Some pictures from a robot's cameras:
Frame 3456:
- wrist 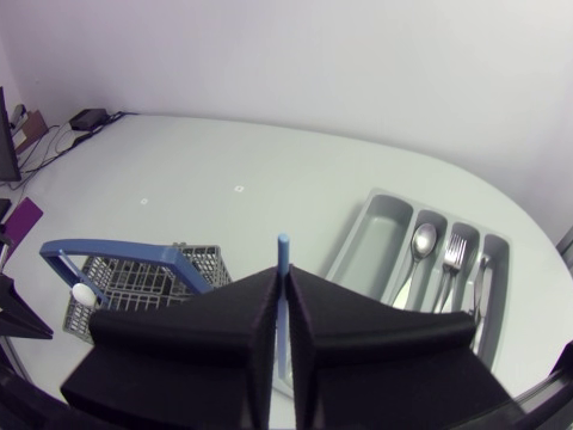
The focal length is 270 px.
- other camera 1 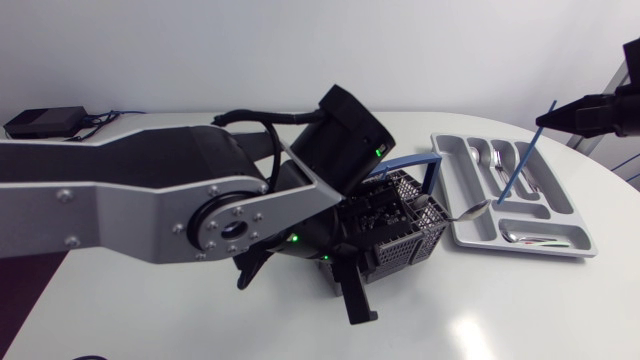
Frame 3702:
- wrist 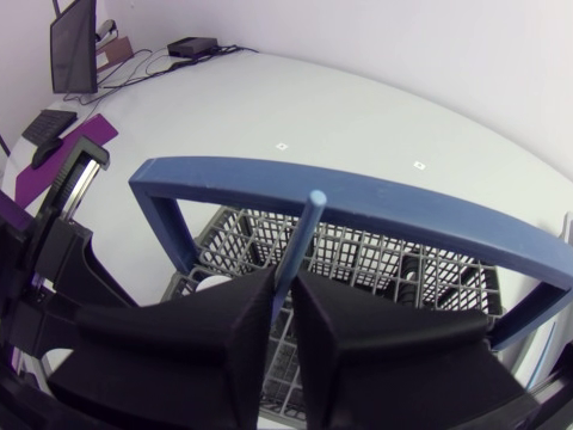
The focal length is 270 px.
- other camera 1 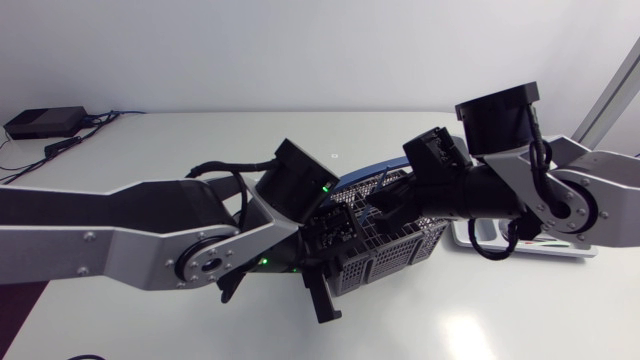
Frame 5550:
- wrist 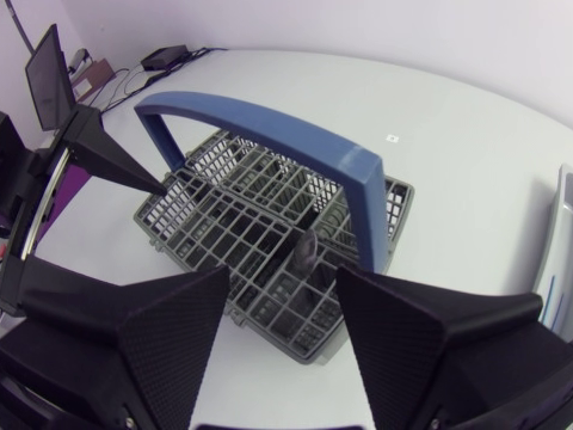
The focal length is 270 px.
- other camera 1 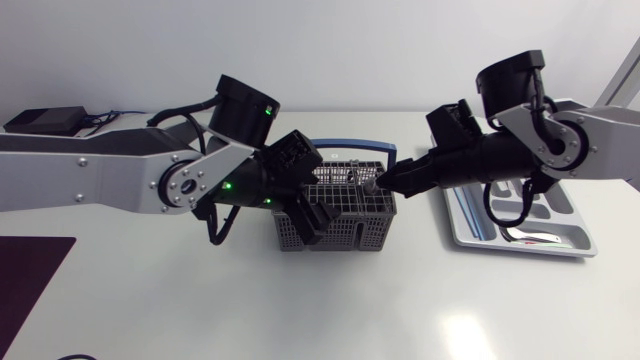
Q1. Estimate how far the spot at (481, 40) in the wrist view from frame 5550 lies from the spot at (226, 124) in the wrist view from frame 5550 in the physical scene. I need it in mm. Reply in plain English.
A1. Straight line: 562 millimeters.

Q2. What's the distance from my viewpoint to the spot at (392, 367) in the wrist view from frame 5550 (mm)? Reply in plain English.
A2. 70 millimeters or so.

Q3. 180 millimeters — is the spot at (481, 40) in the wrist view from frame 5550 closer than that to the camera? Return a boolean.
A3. False

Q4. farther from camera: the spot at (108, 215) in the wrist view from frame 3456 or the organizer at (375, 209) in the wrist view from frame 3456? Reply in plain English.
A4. I'd go with the spot at (108, 215) in the wrist view from frame 3456.

